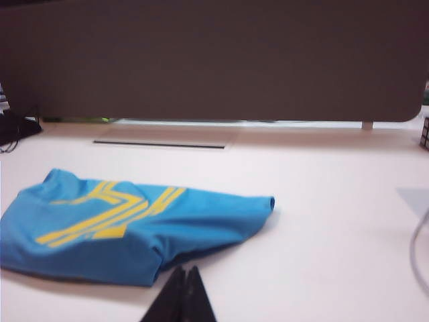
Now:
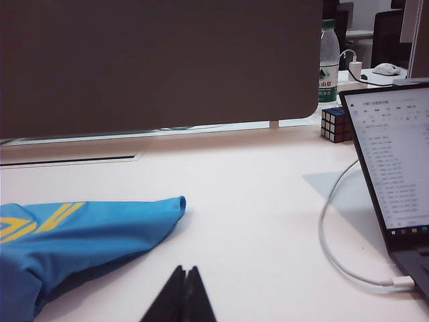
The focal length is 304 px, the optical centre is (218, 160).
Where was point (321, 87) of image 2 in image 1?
[426, 89]
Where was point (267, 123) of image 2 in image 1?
[360, 123]
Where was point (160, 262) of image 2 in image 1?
[251, 255]
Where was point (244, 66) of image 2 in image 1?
[342, 65]
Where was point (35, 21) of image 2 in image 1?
[149, 17]
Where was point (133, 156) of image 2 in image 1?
[222, 147]
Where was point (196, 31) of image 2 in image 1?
[297, 29]
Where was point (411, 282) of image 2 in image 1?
out of view
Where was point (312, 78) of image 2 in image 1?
[418, 82]
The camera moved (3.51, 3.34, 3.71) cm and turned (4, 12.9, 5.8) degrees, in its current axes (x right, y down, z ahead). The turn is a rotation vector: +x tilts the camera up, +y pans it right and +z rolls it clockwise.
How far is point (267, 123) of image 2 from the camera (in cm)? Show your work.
Same point in image 1: (360, 123)
Lens distortion: small
Without the rotation = (360, 123) rotated by (-4, -12.9, -5.8) degrees = (280, 137)
Shift in y = 137 - 123 = 14 px
Pixels from centre = 137 - 160 = -23 px
Depth = (focal length · move down - pixels from centre · move ahead) / shift = (304 · 3.34 - (-23) · 3.71) / 14 = (1015.36 - (-85.33)) / 14 = 1100.69 / 14 = 78.6 cm
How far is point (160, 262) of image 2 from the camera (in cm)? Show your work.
Same point in image 1: (251, 255)
Lens distortion: small
Without the rotation = (251, 255) rotated by (-4, -12.9, -5.8) degrees = (193, 278)
Shift in x = 193 - 160 = 33 px
Pixels from centre = 193 - 218 = -25 px
Depth = (focal length · move right - pixels from centre · move ahead) / shift = (304 · 3.51 - (-25) · 3.71) / 33 = (1067.04 - (-92.75)) / 33 = 1159.79 / 33 = 35.1 cm
